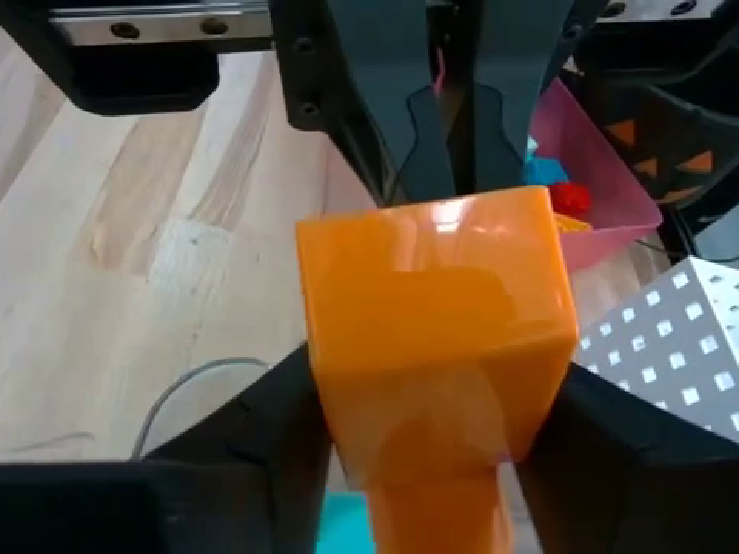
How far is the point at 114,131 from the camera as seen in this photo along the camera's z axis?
13.23 inches

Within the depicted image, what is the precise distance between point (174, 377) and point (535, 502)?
0.220 metres

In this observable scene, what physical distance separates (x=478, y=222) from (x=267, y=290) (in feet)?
0.849

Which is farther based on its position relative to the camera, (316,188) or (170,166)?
(316,188)

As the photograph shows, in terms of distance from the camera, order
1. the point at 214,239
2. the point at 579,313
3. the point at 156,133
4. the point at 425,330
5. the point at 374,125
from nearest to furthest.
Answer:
the point at 425,330 → the point at 374,125 → the point at 214,239 → the point at 156,133 → the point at 579,313

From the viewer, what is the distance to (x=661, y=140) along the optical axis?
0.397 m

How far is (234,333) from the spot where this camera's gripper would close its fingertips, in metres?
0.200

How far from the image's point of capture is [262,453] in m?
0.060

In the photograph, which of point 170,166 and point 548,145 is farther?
point 548,145

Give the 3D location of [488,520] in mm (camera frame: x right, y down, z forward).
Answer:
(21, 43, 87)

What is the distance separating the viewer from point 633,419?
0.218 ft

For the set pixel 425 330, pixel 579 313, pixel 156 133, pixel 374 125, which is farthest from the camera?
pixel 579 313

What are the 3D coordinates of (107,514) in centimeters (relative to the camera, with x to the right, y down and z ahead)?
(-1.9, 1.7, 3.7)

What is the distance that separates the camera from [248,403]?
2.88 inches

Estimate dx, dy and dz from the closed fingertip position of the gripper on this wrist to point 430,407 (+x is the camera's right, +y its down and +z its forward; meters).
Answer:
(-0.004, -0.001, -0.042)

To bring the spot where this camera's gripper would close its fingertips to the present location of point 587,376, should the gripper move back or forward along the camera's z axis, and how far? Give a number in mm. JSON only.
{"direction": "back", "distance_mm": 27}

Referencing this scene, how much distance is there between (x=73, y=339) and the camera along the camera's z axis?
10.07 inches

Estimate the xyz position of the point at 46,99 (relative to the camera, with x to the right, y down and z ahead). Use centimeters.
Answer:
(-21.2, -11.7, 33.1)

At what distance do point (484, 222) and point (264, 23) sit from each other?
0.281 feet

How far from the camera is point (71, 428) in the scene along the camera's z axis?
23.4cm

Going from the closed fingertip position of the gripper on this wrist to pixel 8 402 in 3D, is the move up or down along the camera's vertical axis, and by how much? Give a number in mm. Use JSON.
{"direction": "down", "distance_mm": 39}

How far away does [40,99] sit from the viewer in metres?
0.329

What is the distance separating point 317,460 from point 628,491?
48 mm

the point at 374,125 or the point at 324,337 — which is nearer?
the point at 324,337

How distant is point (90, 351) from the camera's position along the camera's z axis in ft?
0.837

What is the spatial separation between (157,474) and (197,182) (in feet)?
1.069
